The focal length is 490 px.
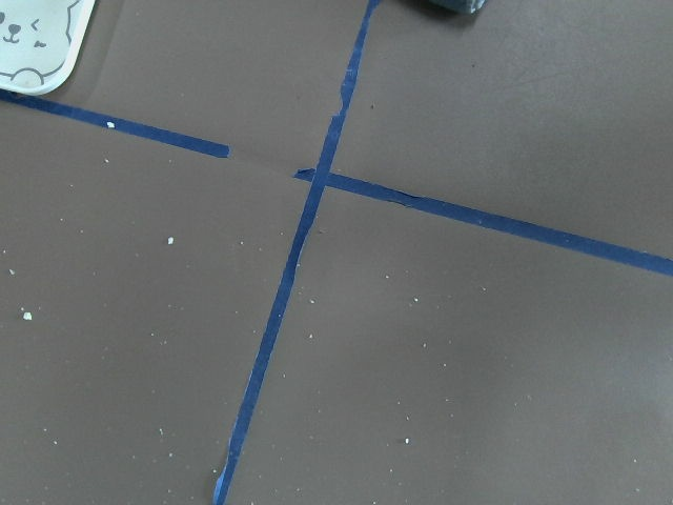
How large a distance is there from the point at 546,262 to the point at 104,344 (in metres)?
0.316

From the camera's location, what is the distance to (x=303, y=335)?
334 mm

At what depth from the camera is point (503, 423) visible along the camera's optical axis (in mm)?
306

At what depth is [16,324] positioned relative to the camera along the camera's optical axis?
1.225 feet

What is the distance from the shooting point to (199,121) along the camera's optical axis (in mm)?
366

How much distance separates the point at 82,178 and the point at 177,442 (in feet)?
0.697

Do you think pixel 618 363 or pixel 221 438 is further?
pixel 221 438

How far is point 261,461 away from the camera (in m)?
0.329

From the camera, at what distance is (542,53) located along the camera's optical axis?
32.8 centimetres

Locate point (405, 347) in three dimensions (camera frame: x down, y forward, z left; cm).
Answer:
(6.4, 32.2, -4.5)

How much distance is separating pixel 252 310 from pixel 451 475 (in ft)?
0.554

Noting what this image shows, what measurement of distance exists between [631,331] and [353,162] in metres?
0.208

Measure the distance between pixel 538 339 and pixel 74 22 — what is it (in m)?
0.425

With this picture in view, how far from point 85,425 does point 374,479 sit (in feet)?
0.698

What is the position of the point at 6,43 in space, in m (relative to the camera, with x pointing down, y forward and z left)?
(-0.172, 0.400, 0.274)

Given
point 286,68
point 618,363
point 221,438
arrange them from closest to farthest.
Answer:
point 618,363 < point 221,438 < point 286,68

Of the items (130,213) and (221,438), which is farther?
(130,213)

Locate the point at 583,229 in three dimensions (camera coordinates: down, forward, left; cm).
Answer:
(-1.3, 31.1, -15.7)

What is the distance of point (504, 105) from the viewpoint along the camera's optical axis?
0.328 meters

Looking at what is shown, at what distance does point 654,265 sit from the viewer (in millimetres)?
301

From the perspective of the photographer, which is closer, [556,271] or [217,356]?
[556,271]

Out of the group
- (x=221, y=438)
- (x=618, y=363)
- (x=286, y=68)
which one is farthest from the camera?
(x=286, y=68)

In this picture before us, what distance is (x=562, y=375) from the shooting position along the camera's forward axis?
30.4cm
